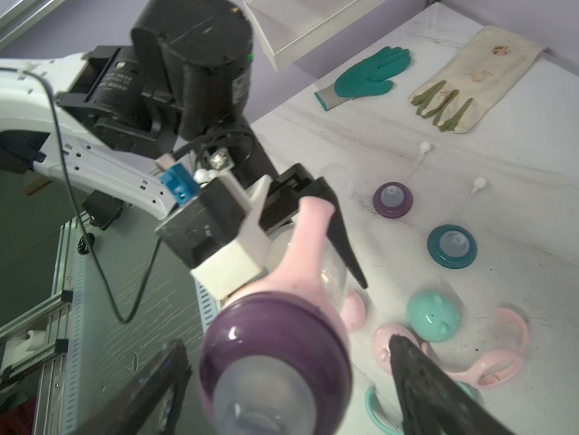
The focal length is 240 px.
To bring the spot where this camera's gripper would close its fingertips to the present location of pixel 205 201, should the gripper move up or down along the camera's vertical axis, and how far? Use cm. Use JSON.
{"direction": "up", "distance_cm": 5.5}

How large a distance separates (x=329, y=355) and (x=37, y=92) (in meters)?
0.288

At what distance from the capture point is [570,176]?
0.396 m

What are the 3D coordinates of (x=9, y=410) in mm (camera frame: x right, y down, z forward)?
(-716, 461, 618)

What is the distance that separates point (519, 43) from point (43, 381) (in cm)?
127.8

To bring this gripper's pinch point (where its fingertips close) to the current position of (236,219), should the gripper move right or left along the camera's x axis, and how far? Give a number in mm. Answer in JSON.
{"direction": "left", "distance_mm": 24}

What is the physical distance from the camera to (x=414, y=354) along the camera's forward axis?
0.268 ft

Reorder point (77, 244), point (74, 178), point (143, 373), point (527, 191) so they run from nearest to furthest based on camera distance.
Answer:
point (143, 373), point (74, 178), point (527, 191), point (77, 244)

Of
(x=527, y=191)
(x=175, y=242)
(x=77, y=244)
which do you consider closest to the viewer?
(x=175, y=242)

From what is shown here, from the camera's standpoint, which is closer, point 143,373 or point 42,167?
point 143,373

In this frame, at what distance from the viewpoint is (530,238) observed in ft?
1.253

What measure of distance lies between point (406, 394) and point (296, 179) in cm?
13.1

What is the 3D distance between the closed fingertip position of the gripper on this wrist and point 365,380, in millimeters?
359

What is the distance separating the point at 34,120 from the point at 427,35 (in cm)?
77.5

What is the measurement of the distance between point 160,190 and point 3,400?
30.76 inches

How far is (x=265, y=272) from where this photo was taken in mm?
118

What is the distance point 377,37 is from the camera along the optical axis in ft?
2.215

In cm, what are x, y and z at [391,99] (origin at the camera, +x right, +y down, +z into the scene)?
(23.7, -25.5, 56.4)

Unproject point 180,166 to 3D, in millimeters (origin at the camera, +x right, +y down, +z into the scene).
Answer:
(-53, -23, 116)

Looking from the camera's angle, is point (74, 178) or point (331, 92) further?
point (331, 92)

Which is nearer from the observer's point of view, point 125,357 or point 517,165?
point 517,165

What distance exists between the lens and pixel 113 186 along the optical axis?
37.5 cm

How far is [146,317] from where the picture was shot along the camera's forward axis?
557 millimetres

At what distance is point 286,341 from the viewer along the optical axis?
9.0 centimetres

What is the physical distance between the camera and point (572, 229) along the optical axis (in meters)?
0.370

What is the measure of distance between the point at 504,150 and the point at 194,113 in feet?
1.743

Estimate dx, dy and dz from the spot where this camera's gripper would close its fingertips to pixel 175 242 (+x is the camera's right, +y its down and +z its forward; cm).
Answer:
(-5.0, -3.8, 1.1)
